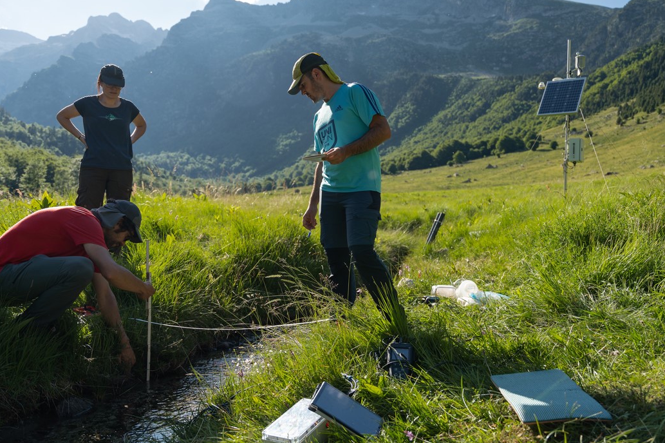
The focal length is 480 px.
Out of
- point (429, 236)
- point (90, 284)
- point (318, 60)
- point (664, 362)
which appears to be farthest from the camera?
point (429, 236)

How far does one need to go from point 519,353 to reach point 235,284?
151 inches

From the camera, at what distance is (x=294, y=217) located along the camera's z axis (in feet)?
27.2

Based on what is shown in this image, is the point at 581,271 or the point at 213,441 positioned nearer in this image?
the point at 213,441

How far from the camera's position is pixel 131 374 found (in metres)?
4.51

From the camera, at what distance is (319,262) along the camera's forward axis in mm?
7157

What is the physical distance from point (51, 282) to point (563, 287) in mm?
4084

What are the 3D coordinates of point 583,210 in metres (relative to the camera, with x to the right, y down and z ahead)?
(3.00, -0.13, 5.61)

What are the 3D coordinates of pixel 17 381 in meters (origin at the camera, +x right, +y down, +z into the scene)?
(-2.32, 1.17, 3.66)

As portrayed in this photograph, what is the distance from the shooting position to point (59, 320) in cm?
419

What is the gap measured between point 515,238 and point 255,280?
3611 mm

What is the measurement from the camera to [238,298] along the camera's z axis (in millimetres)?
6045

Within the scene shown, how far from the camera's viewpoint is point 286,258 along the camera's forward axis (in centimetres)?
680

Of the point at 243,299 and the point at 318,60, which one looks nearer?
the point at 318,60

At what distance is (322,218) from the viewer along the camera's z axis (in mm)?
4273

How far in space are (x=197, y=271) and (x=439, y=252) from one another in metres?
4.25

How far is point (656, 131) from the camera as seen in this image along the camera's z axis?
71834 millimetres

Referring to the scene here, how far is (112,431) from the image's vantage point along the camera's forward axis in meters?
3.68

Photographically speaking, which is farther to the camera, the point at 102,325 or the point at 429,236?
the point at 429,236

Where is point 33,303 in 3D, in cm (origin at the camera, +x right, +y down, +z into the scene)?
(-233, 63, 384)

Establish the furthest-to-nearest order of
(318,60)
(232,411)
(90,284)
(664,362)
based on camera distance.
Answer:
(90,284) > (318,60) > (232,411) > (664,362)

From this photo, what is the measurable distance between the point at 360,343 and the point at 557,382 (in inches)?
53.4

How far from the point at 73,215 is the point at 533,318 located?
374 centimetres
